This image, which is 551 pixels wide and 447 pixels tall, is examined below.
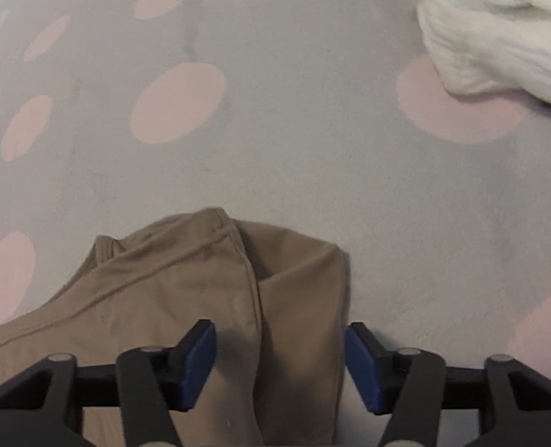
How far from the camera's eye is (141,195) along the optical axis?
25.6cm

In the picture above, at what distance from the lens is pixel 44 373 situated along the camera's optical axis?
7.9cm

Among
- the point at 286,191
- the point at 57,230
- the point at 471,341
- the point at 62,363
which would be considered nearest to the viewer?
the point at 62,363

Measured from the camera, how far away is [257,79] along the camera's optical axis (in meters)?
0.259

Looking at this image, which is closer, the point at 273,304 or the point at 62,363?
the point at 62,363

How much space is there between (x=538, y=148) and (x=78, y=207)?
0.945 ft

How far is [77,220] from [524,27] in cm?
29.7

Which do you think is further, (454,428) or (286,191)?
(286,191)

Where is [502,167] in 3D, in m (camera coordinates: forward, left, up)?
(0.182, -0.110, 0.028)

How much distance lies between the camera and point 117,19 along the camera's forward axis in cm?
36.6

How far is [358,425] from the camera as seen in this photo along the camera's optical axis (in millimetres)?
160

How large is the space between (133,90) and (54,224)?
0.391ft

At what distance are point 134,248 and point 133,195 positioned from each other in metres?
0.059

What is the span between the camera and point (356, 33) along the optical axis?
247 millimetres

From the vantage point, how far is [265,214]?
0.719ft

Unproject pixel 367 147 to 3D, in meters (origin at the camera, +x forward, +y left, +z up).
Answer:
(0.213, -0.048, 0.040)

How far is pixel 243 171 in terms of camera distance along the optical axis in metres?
0.235

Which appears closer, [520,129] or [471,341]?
[471,341]

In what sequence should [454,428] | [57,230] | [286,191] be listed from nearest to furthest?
[454,428] < [286,191] < [57,230]

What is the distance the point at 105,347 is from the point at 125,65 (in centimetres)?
23.3

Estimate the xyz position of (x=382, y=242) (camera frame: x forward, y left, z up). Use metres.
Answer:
(0.191, -0.050, -0.009)

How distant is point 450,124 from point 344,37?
0.095 meters

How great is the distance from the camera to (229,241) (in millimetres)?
194
